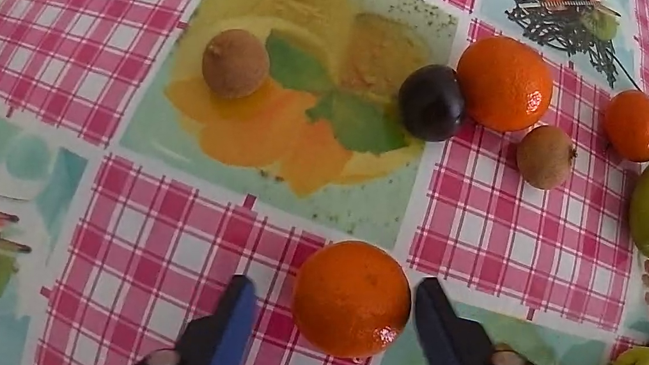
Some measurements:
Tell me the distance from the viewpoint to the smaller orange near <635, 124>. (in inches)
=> 5 inches
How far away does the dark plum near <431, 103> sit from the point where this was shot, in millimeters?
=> 132 millimeters
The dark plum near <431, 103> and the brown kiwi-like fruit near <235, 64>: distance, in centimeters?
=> 7 centimeters
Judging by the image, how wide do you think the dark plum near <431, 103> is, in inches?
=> 1 inch
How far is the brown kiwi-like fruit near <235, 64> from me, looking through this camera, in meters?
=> 0.13 meters
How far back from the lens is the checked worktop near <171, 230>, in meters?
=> 0.13 meters
